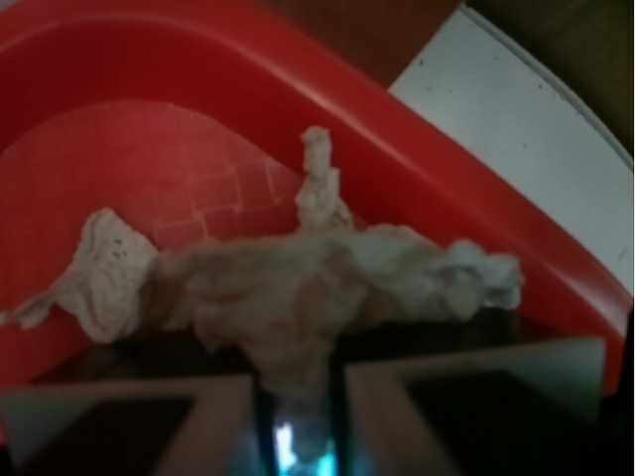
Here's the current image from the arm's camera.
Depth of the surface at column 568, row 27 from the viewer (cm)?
7 cm

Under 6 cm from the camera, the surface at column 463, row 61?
nope

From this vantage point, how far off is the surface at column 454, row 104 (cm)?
8 cm

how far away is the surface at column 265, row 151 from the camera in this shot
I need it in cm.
7 cm

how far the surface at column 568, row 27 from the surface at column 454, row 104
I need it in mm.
33 mm

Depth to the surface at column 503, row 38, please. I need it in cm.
8 cm

